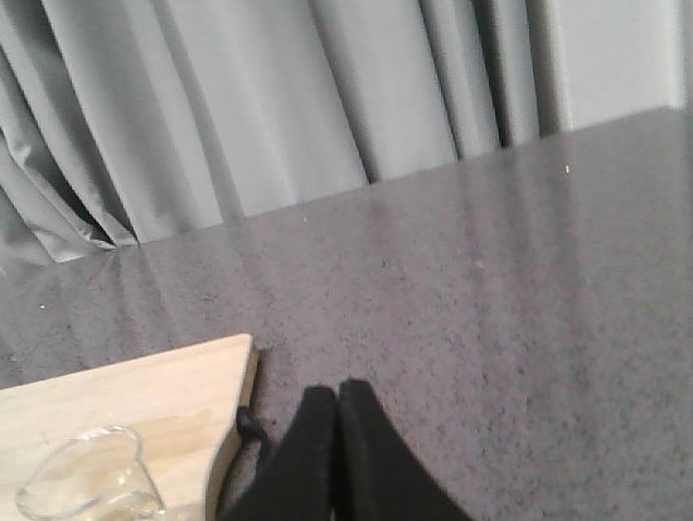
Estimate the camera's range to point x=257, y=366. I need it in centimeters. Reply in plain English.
Maybe 43.1 cm.

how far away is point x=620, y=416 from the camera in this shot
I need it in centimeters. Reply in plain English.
It's 30.2 cm away.

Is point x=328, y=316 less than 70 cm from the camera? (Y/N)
Y

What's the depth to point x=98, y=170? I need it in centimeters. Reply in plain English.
Somewhere near 72.8 cm.

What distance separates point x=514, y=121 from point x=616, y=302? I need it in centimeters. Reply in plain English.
They're about 38.6 cm apart.

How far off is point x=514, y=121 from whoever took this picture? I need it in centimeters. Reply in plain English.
The depth is 72.7 cm.

